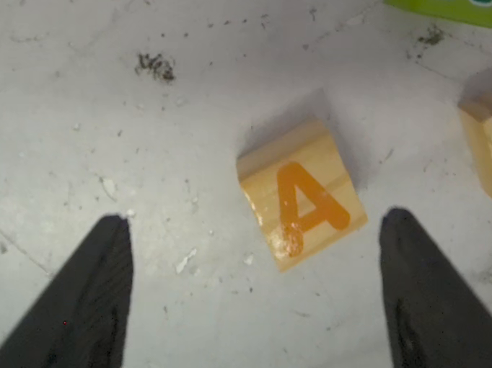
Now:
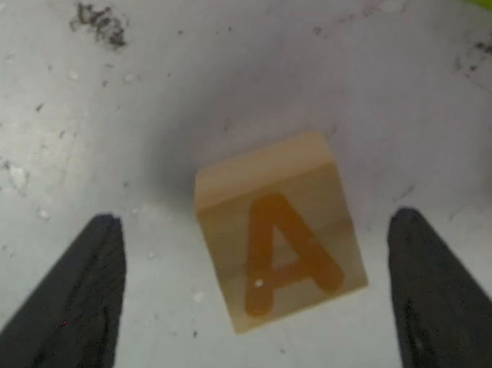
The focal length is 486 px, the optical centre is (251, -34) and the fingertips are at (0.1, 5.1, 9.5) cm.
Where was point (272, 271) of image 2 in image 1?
[299, 220]
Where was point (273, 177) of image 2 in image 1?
[290, 151]
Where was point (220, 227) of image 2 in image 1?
[258, 193]
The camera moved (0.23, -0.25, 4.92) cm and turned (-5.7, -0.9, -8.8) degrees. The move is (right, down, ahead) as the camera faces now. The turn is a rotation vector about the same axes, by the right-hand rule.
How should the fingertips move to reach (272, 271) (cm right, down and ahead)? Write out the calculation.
Match in image 1: (299, 220)
Lens distortion: small
Corrected for the turn = (299, 220) rotated by (5.7, 0.9, 8.8) degrees = (270, 166)
Disparity in y = 166 − 271 = -105 px
Pixels from centre = 166 − (-34) = 200 px
Depth = (focal length × move down − pixels from centre × move ahead) / disparity = (486 × (-0.25) − 200 × 4.92) / (-105) = (-121.5 − 984) / (-105) = -1105.5 / (-105) = 10.5 cm
Right of the camera ≈ 0.5 cm
Down from the camera ≈ 6.1 cm
Offset = (right, down, depth) − fingertips = (0.5, 6.1, 10.5) − (0.1, 5.1, 9.5) = (0.4, 1.0, 1.0) cm
Between the fingers? maybe
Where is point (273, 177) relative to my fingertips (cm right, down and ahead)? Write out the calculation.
Match in image 1: (290, 151)
Lens distortion: small
Corrected for the turn = (290, 151) rotated by (5.7, 0.9, 8.8) degrees = (272, 102)
Disparity in y = 102 − 177 = -75 px
Pixels from centre = 102 − (-34) = 136 px
Depth = (focal length × move down − pixels from centre × move ahead) / disparity = (486 × (-0.25) − 136 × 4.92) / (-75) = (-121.5 − 669.12) / (-75) = -790.62 / (-75) = 10.5 cm
Right of the camera ≈ 0.5 cm
Down from the camera ≈ 4.3 cm
Offset = (right, down, depth) − fingertips = (0.5, 4.3, 10.5) − (0.1, 5.1, 9.5) = (0.4, -0.8, 1.0) cm
Between the fingers? maybe
